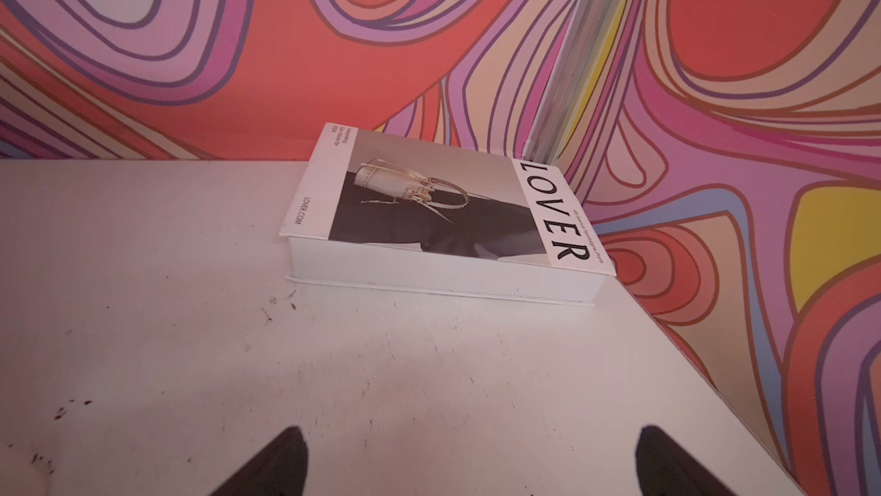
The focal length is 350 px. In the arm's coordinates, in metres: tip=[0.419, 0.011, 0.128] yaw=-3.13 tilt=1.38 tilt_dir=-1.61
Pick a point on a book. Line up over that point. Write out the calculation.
Book: pixel (410, 215)
Spot straight below the gripper: below the picture
Offset right in the picture ≈ -0.038 m
Offset up in the picture ≈ 0.197 m
Picture right, in the arm's axes = (cos(yaw), sin(yaw)) = (cos(-3.13), sin(-3.13)) = (-1.000, -0.012)
Picture up, in the arm's axes = (-sin(yaw), cos(yaw)) = (0.012, -1.000)
Move = offset right * picture right + offset up * picture up = -0.038 * (-1.000, -0.012) + 0.197 * (0.012, -1.000) = (0.040, -0.197) m
Target = tip + move = (0.419, 0.011) + (0.040, -0.197) = (0.459, -0.186) m
Length of the move = sqrt(0.040^2 + (-0.197)^2) = 0.201 m
Lined up before the move (within 0.02 m)? 0.201 >= 0.02, so no
